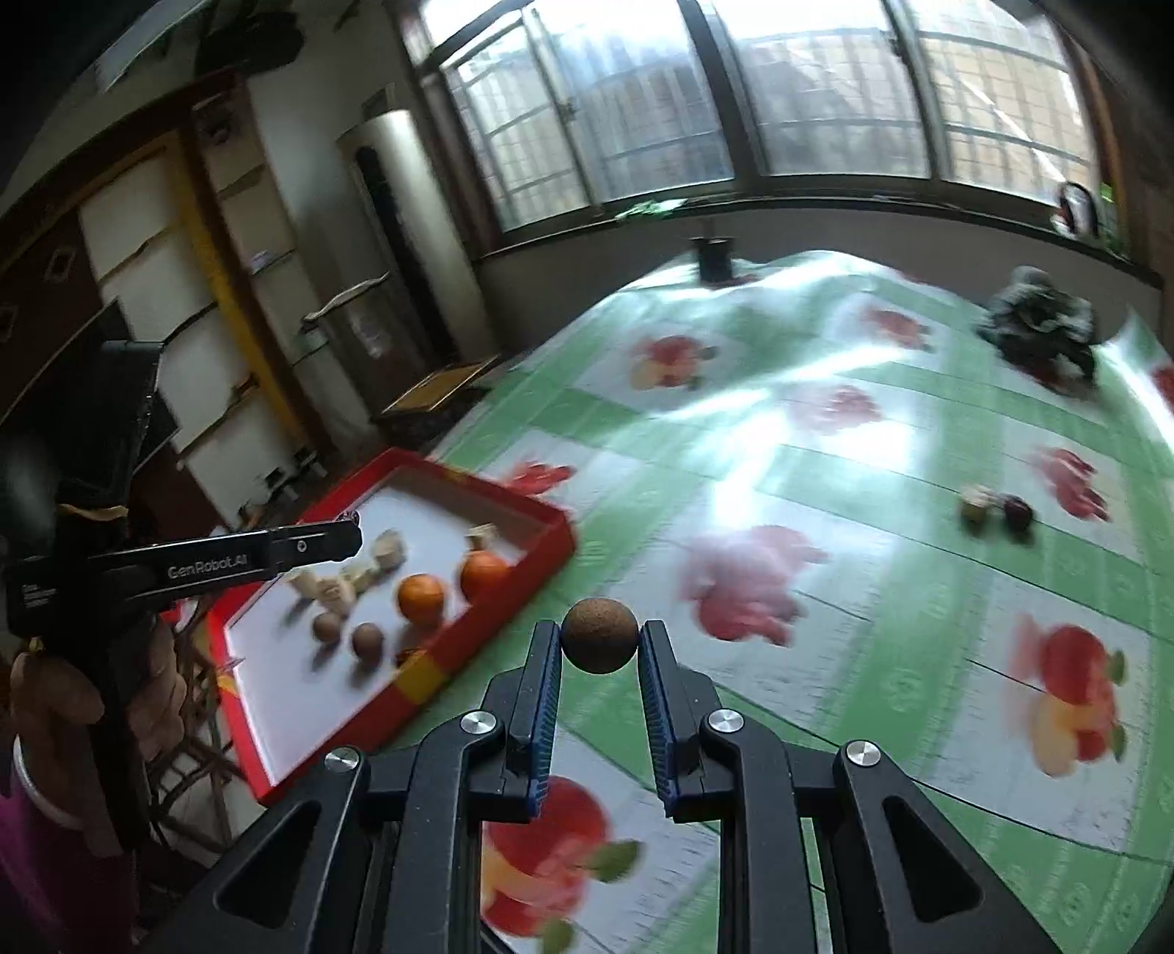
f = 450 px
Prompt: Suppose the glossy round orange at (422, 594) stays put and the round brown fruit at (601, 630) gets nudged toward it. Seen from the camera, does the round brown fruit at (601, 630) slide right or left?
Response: left

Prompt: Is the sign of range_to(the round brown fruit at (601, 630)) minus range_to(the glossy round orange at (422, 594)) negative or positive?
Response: negative

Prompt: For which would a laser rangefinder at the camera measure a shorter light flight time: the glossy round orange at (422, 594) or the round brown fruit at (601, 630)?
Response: the round brown fruit

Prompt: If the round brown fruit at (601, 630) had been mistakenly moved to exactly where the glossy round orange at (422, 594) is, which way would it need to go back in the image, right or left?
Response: right

